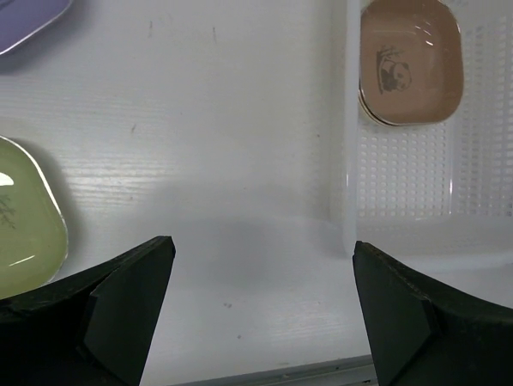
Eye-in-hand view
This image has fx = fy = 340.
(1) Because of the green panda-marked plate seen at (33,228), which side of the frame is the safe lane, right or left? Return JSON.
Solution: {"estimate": "right"}
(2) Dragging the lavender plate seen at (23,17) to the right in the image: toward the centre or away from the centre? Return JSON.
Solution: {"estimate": "toward the centre"}
